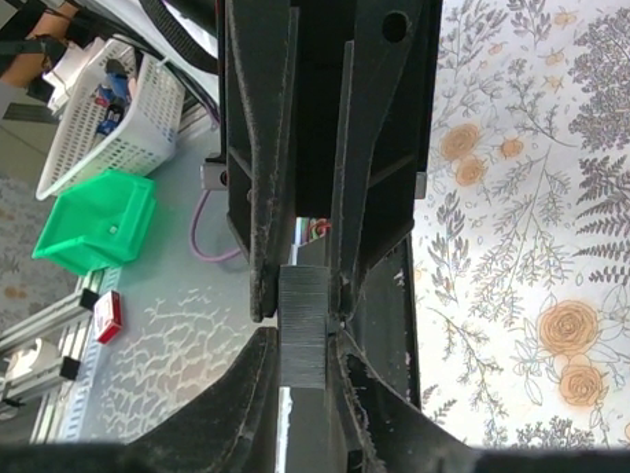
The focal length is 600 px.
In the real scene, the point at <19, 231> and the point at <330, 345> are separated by 236.8 centimetres, point to point.
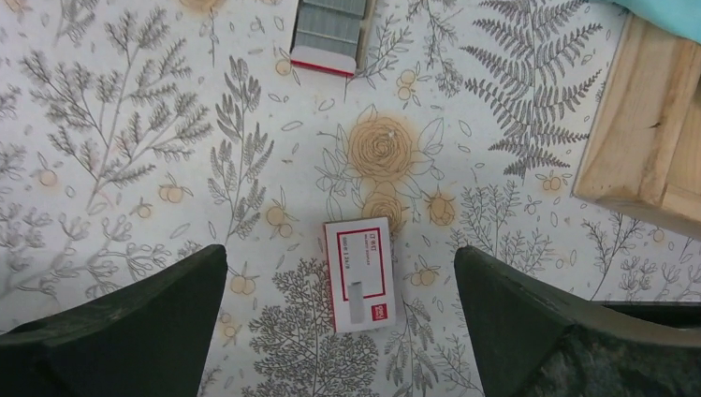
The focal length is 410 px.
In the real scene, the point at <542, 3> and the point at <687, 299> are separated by 24.2 centimetres, point to point.
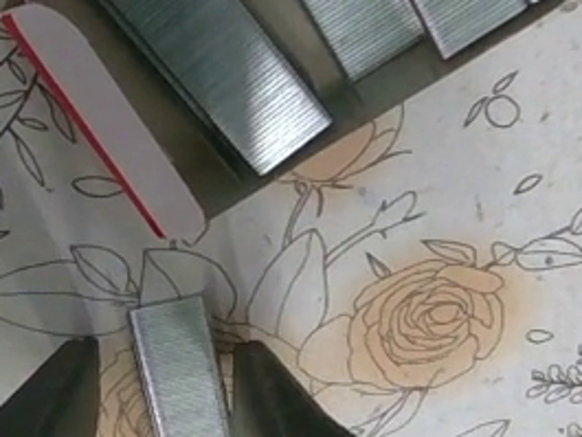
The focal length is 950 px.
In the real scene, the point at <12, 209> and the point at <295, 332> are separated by 5.0 centimetres, point to point.
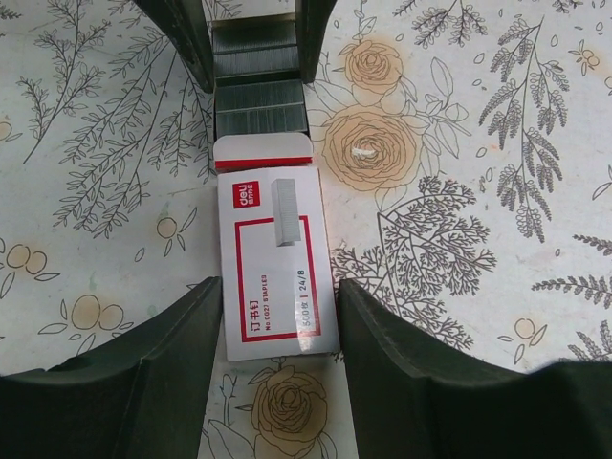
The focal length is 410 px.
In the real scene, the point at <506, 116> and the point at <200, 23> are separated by 13.0 centimetres, point to point.
